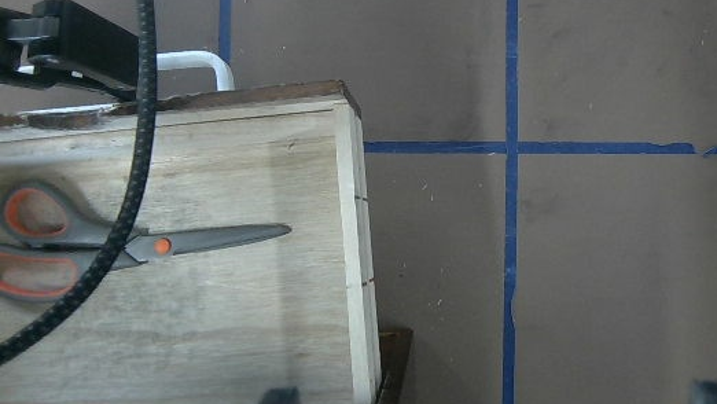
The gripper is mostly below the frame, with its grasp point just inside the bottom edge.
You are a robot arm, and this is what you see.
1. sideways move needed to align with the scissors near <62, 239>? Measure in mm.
Roughly 260 mm to the left.
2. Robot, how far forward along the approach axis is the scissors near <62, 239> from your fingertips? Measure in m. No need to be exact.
Something like 0.25 m.
